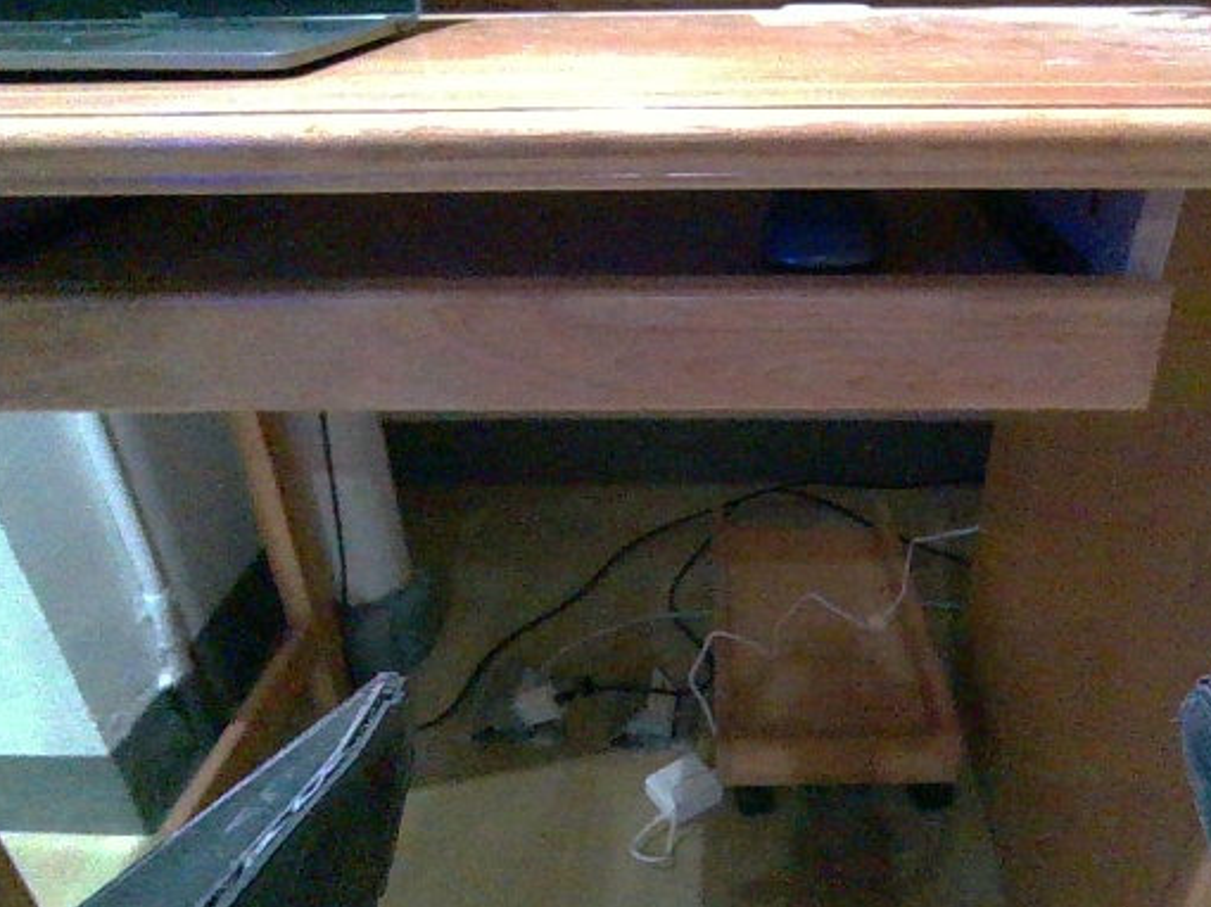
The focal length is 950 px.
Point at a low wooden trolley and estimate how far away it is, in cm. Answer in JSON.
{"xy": [820, 656], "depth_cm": 104.7}
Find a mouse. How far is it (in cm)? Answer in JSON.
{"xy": [825, 229], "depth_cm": 36.2}
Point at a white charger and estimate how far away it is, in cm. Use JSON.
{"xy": [685, 787], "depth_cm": 98.5}
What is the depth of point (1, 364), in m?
0.361
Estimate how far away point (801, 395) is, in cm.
35.4
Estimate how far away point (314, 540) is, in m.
1.053
